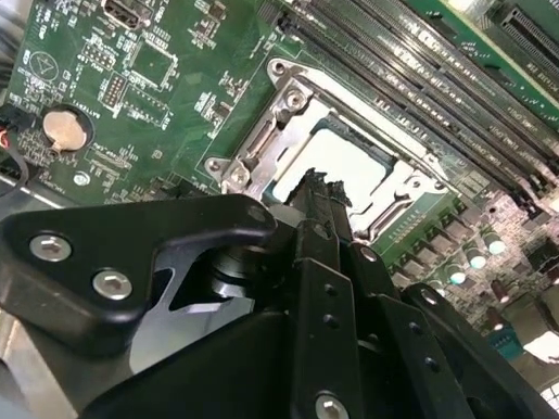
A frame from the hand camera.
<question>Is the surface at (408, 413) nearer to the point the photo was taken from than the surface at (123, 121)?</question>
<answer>yes</answer>
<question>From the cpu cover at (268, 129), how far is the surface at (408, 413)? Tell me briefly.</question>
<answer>Roughly 140mm.</answer>
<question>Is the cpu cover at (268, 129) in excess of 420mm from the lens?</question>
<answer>no</answer>
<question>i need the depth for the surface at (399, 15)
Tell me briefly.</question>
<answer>It's 166mm away.</answer>
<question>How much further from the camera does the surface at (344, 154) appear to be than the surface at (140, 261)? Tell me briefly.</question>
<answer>Close to 115mm.</answer>
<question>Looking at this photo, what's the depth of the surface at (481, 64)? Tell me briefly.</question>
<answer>Somewhere near 166mm.</answer>
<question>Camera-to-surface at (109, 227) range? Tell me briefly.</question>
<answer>Looks like 82mm.</answer>
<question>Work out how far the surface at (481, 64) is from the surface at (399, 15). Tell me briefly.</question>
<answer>I'd say 37mm.</answer>
